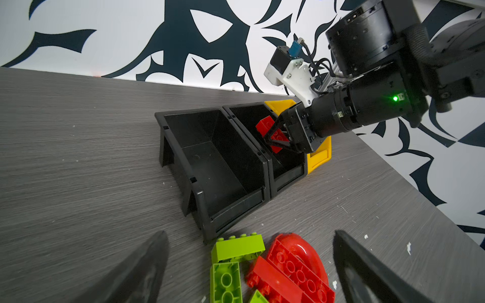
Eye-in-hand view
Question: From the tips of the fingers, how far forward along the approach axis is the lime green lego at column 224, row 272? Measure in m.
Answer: 0.057 metres.

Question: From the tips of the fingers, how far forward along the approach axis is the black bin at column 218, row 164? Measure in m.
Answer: 0.218 metres.

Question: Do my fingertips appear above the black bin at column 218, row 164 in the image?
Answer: No.

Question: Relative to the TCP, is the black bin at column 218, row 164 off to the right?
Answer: no

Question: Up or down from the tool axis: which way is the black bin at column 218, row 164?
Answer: Go down.

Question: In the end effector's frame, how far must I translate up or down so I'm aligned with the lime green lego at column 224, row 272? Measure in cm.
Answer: You'd move 13.2 centimetres down.

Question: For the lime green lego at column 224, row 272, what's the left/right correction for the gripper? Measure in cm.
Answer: 2.7 centimetres to the left, roughly.

